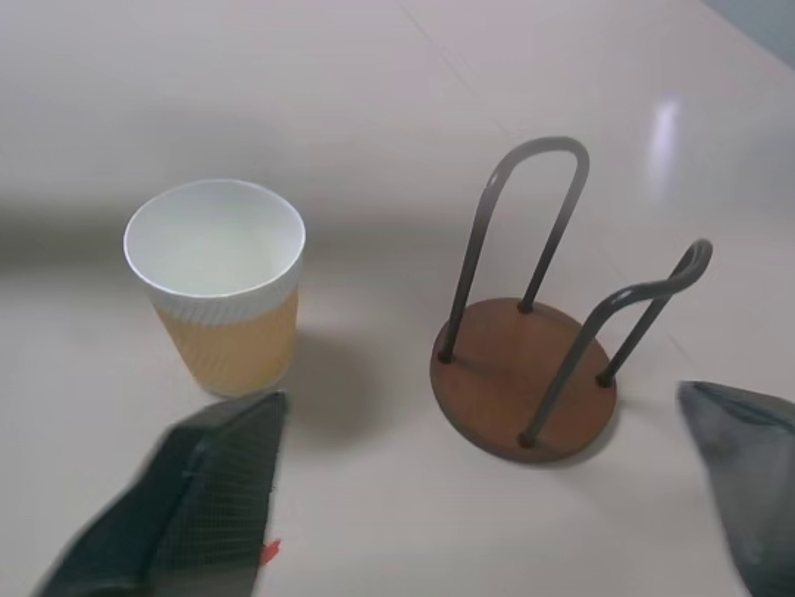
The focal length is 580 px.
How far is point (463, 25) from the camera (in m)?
0.57
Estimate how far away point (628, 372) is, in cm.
34.3
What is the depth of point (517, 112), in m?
0.49
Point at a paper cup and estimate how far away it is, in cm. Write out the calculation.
Pixel: (215, 246)
Edges: (183, 185), (286, 368)
Size in the image = sqrt((286 - 183)^2 + (368 - 185)^2) = 210 px
Real size: about 10.0 cm
Distance from the camera = focal length * real size / size in the image = 580 * 10.0 / 210 = 27.6 cm
